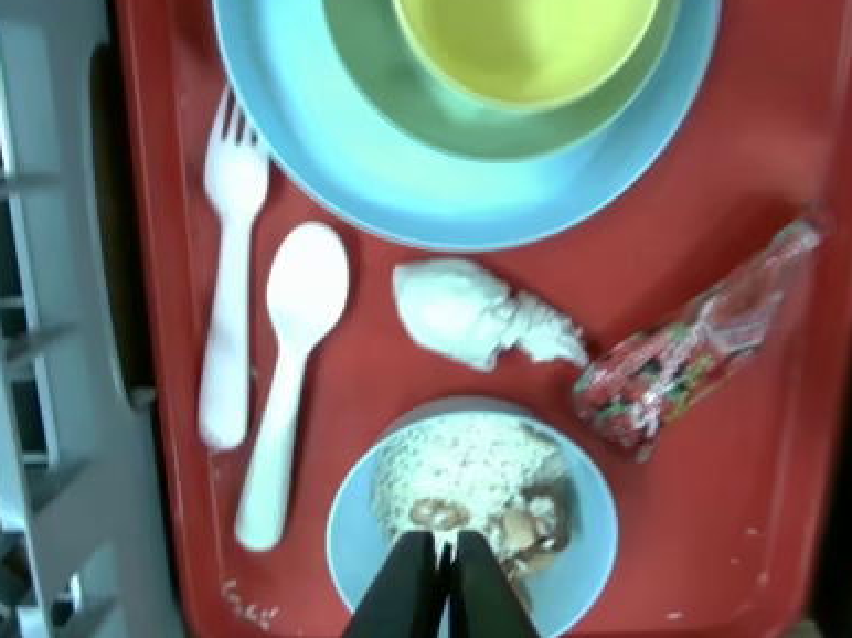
Is the white spoon near (307,283) positioned to the left or right of the gripper in this frame?
Answer: left
In the approach direction, what's the distance between the fingertips and the white spoon near (307,283)? Give it in m.
Answer: 0.205
Tell me whether the bowl near (568,586) is left or right of the end effector.
Answer: right
How much space is there between your fingertips and the small white tissue near (464,316)? Give it in m.
Answer: 0.194
Tell me the along-axis distance from the gripper's tips to the pale blue round plate near (440,201). Give it in m.
Answer: 0.211
